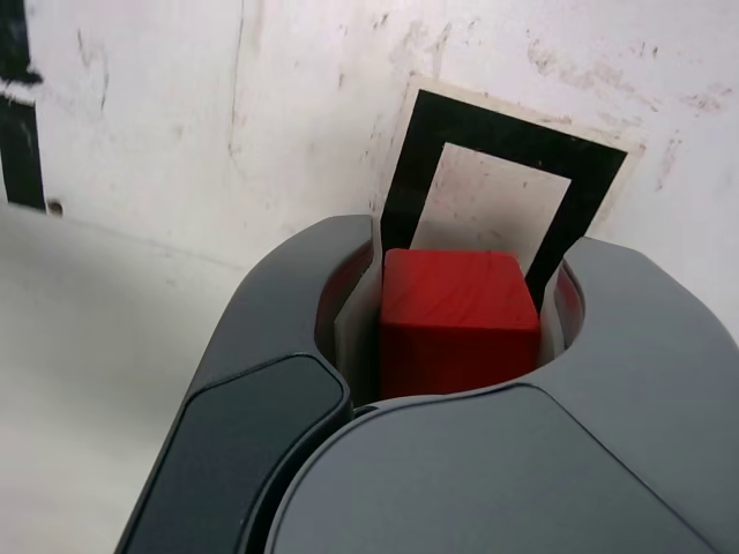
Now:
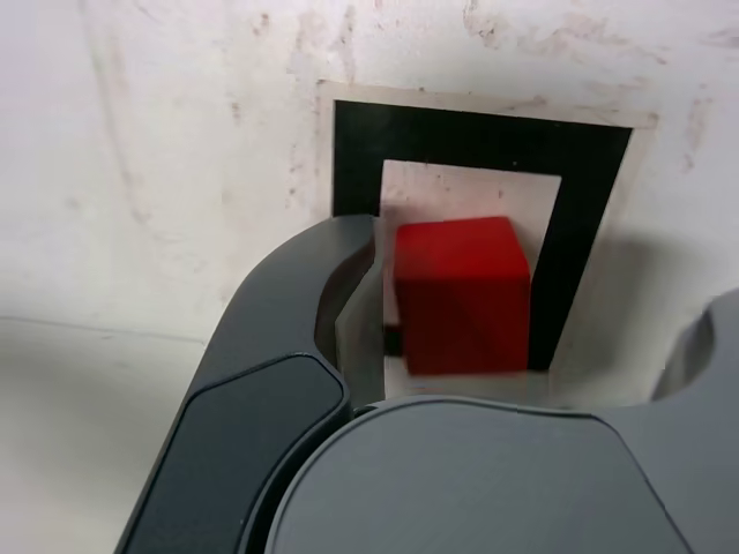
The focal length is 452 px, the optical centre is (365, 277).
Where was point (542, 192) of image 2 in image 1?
[555, 188]
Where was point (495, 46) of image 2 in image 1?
[545, 74]
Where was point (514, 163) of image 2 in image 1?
[539, 162]
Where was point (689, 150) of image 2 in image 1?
[662, 176]
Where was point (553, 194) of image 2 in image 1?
[563, 192]
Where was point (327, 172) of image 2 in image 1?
[398, 143]
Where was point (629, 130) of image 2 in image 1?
[625, 154]
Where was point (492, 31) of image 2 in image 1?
[545, 63]
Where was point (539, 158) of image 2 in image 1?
[558, 162]
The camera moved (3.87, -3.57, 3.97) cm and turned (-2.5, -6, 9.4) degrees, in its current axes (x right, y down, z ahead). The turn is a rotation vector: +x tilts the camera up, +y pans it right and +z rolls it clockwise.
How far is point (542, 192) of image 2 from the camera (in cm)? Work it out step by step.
Same point in image 1: (555, 188)
Lens distortion: small
Corrected for the turn = (555, 188) rotated by (2.5, 6, -9.4) degrees = (596, 126)
Shift in y = 126 - 192 = -66 px
Pixels from centre = 126 - 277 = -151 px
Depth = (focal length * move down - pixels from centre * move ahead) / shift = (452 * (-3.57) - (-151) * 3.97) / (-66) = (-1613.64 - (-599.47)) / (-66) = -1014.17 / (-66) = 15.4 cm
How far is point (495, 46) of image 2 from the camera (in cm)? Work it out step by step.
Same point in image 1: (545, 74)
Lens distortion: small
Corrected for the turn = (545, 74) rotated by (2.5, 6, -9.4) degrees = (567, 7)
Shift in x = 567 - 495 = 72 px
Pixels from centre = 567 - 365 = 202 px
Depth = (focal length * move right - pixels from centre * move ahead) / shift = (452 * 3.87 - 202 * 3.97) / 72 = (1749.24 - 801.94) / 72 = 947.3 / 72 = 13.2 cm
